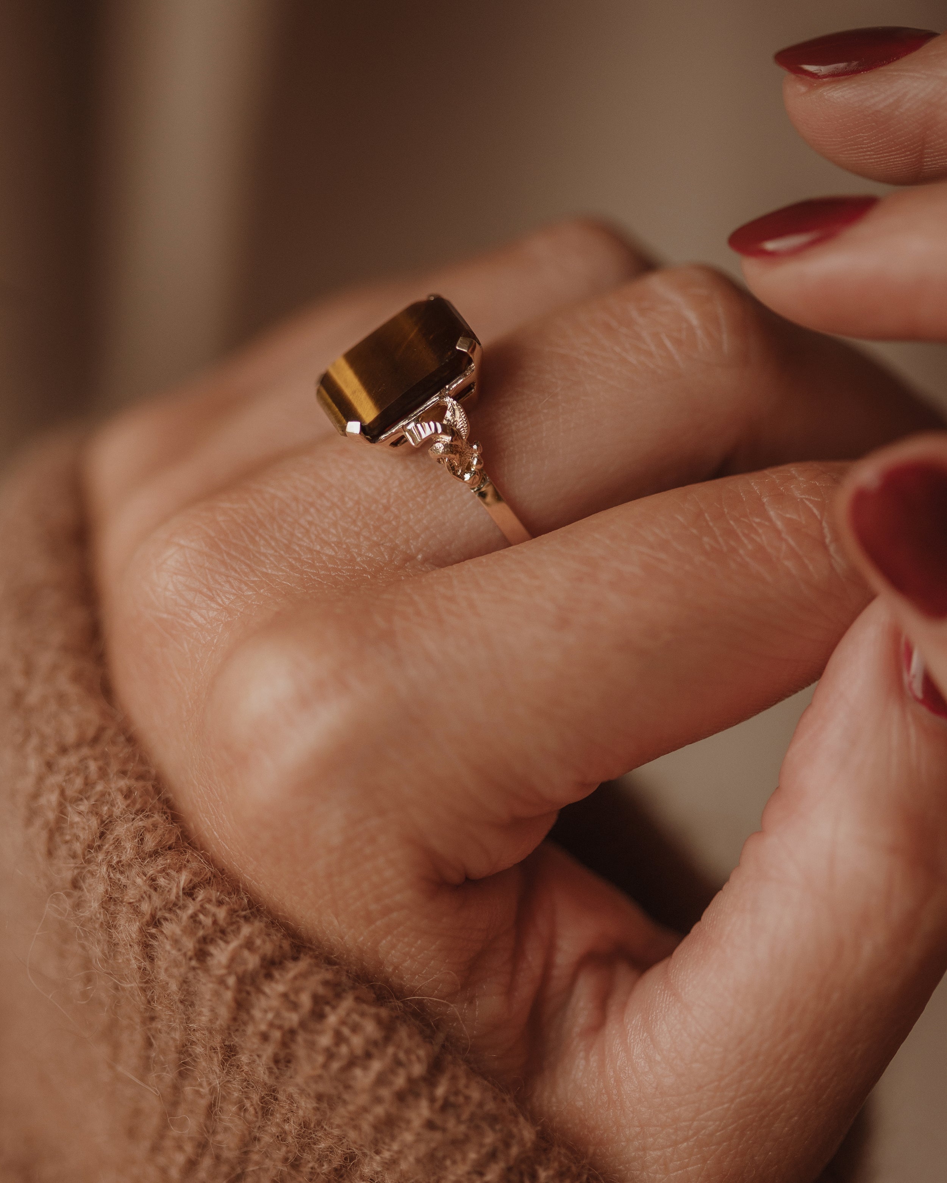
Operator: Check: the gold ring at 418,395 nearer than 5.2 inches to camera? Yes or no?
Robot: yes
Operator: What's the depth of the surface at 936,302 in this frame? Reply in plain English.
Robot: Maybe 3.1 inches.
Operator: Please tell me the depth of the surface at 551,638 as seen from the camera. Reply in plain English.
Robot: 3.2 inches.
